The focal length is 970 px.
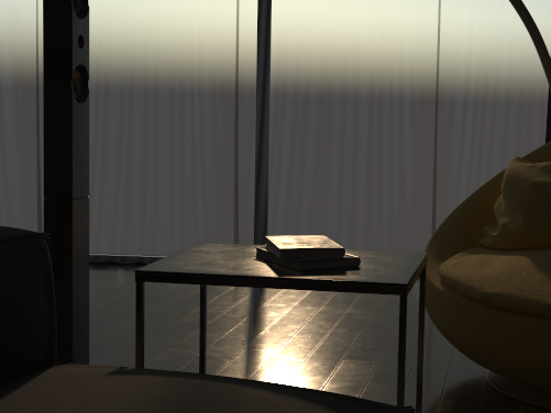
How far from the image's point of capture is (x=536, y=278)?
2958 millimetres

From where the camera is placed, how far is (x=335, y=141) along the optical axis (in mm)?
5329

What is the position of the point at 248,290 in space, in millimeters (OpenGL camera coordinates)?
(-132, -416, -4859)

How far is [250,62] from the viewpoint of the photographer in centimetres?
536

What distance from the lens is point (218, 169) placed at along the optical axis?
5448mm

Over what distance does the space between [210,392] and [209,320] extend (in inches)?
99.4

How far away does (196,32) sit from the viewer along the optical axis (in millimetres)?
5342

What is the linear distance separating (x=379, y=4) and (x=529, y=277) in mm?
2588

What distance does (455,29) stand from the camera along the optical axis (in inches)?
204

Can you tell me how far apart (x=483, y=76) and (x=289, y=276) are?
11.0ft

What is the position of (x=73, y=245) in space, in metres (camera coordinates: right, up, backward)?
(-0.48, -0.09, -2.43)

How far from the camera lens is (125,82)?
547cm

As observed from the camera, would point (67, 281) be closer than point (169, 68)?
Yes

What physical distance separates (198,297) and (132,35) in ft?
5.22

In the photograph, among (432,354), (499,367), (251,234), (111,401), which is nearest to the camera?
(111,401)

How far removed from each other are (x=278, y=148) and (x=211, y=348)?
6.08ft

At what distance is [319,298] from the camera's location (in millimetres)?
4677

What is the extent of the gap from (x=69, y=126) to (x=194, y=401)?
0.98 meters

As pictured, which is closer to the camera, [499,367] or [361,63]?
[499,367]

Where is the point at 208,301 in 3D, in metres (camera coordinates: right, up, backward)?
(-0.31, -0.44, -4.59)

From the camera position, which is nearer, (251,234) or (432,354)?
(432,354)

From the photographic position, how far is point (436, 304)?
10.8 feet

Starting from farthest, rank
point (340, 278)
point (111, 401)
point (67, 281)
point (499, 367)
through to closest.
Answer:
point (499, 367), point (67, 281), point (340, 278), point (111, 401)
